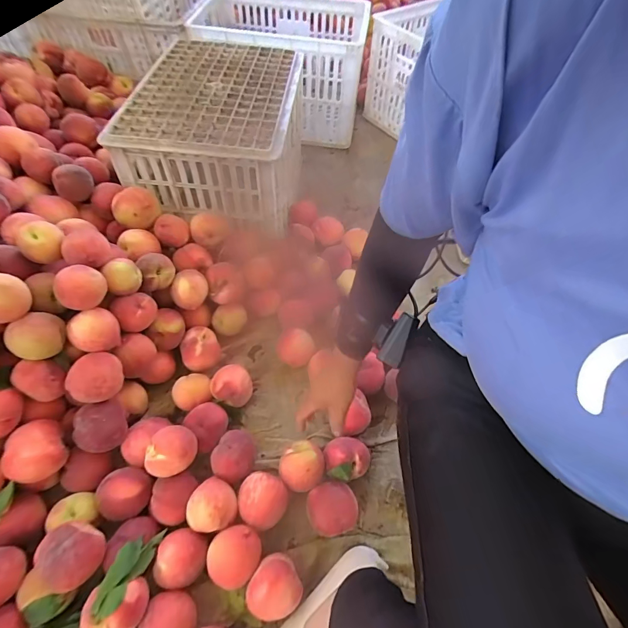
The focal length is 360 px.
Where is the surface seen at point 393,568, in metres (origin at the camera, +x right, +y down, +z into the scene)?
(0.124, 0.398, 0.559)

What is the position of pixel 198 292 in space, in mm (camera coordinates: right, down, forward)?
(-213, -41, 662)

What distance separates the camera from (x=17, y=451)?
0.508m

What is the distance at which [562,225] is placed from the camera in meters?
0.169

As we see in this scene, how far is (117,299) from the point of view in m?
0.586

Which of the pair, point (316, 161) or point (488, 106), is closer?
point (488, 106)

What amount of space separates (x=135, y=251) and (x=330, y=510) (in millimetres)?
554

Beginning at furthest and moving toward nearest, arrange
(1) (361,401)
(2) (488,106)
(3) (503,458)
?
(1) (361,401) → (3) (503,458) → (2) (488,106)

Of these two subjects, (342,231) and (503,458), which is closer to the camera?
(503,458)

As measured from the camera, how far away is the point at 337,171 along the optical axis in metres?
1.096

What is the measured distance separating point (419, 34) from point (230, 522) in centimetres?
143.8

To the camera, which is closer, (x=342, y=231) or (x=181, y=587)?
(x=181, y=587)

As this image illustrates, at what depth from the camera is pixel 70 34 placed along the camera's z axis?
938 mm

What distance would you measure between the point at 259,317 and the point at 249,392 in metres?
0.167

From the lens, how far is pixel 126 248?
0.653 meters

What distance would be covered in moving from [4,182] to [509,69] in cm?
77.2

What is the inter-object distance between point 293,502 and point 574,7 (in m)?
0.659

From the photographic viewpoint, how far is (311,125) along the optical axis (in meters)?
1.132

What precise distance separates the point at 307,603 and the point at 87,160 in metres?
0.857

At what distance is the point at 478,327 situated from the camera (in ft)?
0.857

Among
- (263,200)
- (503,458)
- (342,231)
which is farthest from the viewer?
(342,231)

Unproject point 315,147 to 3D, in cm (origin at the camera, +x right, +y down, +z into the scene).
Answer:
(0.5, -53.3, 114.4)

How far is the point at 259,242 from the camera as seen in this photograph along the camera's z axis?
775 mm
